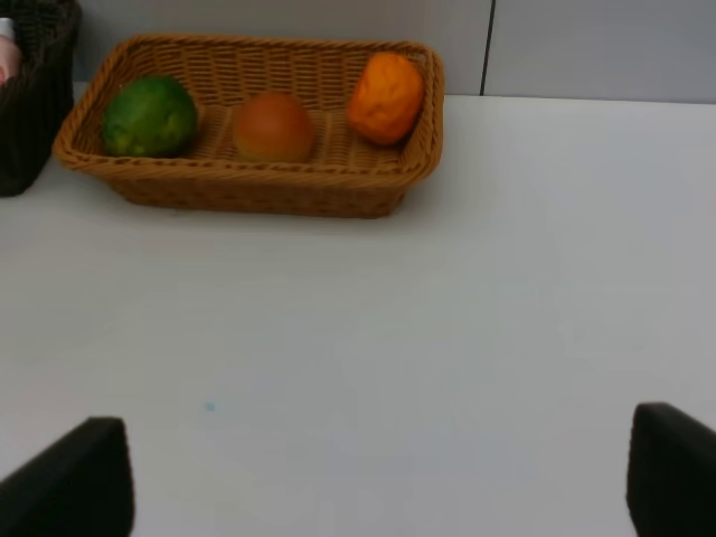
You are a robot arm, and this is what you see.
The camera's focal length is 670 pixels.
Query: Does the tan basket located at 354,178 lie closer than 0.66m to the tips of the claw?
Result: Yes.
